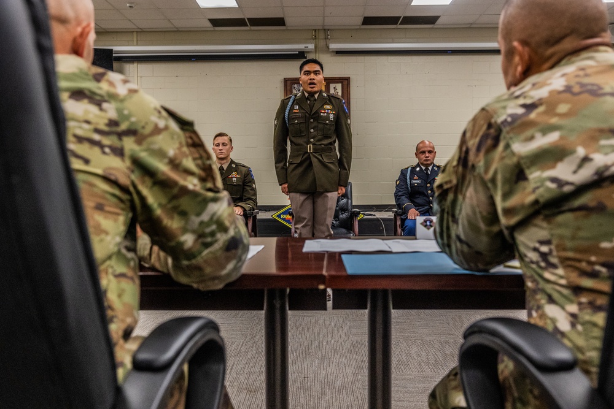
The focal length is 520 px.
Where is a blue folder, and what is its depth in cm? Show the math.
Position in the image: (410, 265)
Endpoints: (341, 259), (520, 271)
Size in the image = √((520 - 341)² + (271 - 259)²) = 179 px
Actual size ≈ 43.8 cm
Depth = focal length × actual size / size in the image = 520 × 43.8 / 179 = 127.2 cm
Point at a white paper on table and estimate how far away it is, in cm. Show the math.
Position in the image: (345, 245)
Endpoints: (303, 246), (387, 245)
Size in the image = √((387 - 303)² + (246 - 245)²) = 84 px
Actual size ≈ 24.3 cm
Depth = focal length × actual size / size in the image = 520 × 24.3 / 84 = 150.4 cm
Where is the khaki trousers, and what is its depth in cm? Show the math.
Position in the image: (313, 213)
Endpoints: (307, 236), (318, 192)
Size in the image = √((318 - 307)² + (236 - 192)²) = 45 px
Actual size ≈ 27.1 cm
Depth = focal length × actual size / size in the image = 520 × 27.1 / 45 = 313.2 cm
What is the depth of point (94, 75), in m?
0.972
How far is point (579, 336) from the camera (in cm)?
96.4
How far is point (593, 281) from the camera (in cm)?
96.3
